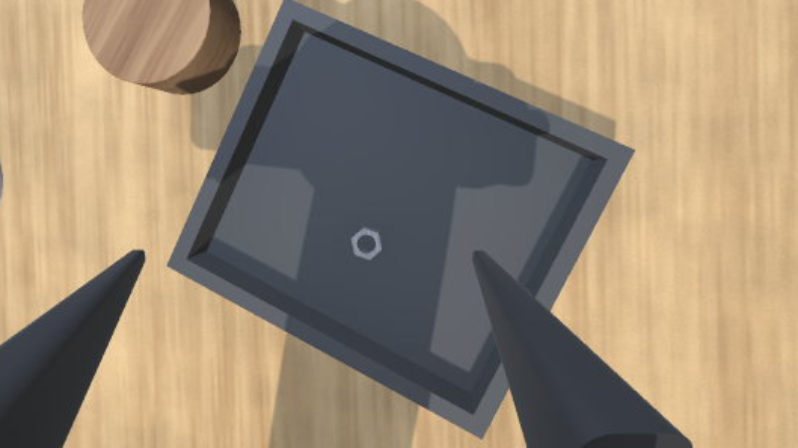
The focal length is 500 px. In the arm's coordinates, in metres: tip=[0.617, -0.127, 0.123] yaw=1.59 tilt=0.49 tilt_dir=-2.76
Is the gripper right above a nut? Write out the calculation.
Nut: at (359, 249)
Where the gripper would land: (350, 225)
Gap right in the picture ≈ 0.005 m
Gap up in the picture ≈ -0.010 m
Picture right, in the arm's axes = (cos(yaw), sin(yaw)) = (cos(1.59), sin(1.59)) = (-0.019, 1.000)
Picture up, in the arm's axes = (-sin(yaw), cos(yaw)) = (-1.000, -0.019)
Move = gap right * picture right + gap up * picture up = 0.005 * (-0.019, 1.000) + (-0.010) * (-1.000, -0.019) = (0.010, 0.005) m
New position = tip + move = (0.617, -0.127) + (0.010, 0.005) = (0.627, -0.122) m
Distance to move = sqrt(0.010^2 + 0.005^2) = 0.011 m
Lined up (within 0.02 m)? 0.011 < 0.02, so yes
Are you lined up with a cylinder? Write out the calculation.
Cylinder: at (160, 20)
Where the gripper would land: (350, 225)
Gap right in the picture ≈ -0.077 m
Gap up in the picture ≈ 0.090 m
Picture right, in the arm's axes = (cos(yaw), sin(yaw)) = (cos(1.59), sin(1.59)) = (-0.019, 1.000)
Picture up, in the arm's axes = (-sin(yaw), cos(yaw)) = (-1.000, -0.019)
Move = gap right * picture right + gap up * picture up = -0.077 * (-0.019, 1.000) + 0.090 * (-1.000, -0.019) = (-0.089, -0.079) m
New position = tip + move = (0.617, -0.127) + (-0.089, -0.079) = (0.528, -0.206) m
Distance to move = sqrt((-0.089)^2 + (-0.079)^2) = 0.119 m
Lined up (within 0.02 m)? 0.119 >= 0.02, so no
